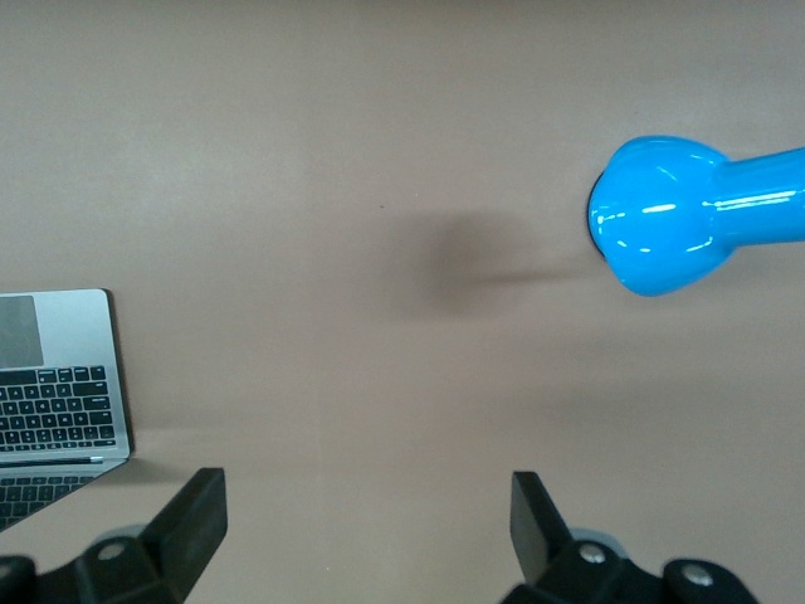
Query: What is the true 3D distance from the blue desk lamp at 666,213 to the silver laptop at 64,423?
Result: 67.4 centimeters.
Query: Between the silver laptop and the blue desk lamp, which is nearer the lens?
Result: The blue desk lamp.
